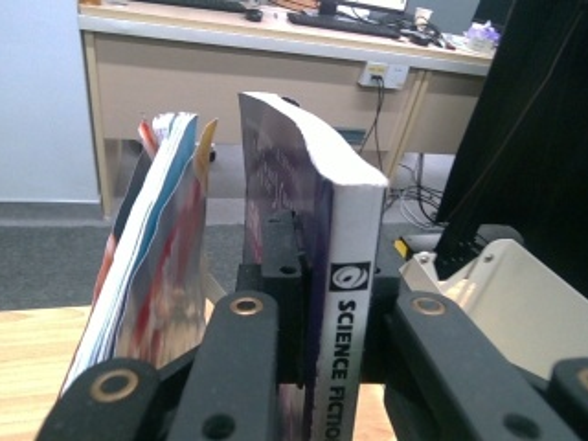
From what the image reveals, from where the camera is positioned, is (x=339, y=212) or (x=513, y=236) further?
(x=513, y=236)

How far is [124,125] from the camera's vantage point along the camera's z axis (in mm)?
1365

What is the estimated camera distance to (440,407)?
0.057m

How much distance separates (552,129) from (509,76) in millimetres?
229

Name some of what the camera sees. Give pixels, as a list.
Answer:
- thinner book [151, 267]

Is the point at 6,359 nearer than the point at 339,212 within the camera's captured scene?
No

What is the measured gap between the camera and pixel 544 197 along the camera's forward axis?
153.0 cm

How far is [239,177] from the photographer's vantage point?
195.9cm

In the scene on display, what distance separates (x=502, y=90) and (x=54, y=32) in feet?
4.798

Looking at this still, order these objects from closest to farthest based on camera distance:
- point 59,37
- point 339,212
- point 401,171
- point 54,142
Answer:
1. point 339,212
2. point 59,37
3. point 54,142
4. point 401,171

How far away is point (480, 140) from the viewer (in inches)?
59.85

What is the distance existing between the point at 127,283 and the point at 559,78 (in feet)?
5.096

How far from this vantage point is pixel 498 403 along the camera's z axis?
5.2cm

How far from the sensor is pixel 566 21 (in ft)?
4.017

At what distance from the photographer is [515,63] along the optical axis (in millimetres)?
1367

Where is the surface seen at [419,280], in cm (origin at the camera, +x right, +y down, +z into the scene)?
(10.6, 5.1, 34.4)

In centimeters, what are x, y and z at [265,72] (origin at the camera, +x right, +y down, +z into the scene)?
(-10.1, -51.6, 138.5)

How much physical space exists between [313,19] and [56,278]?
50.87 inches
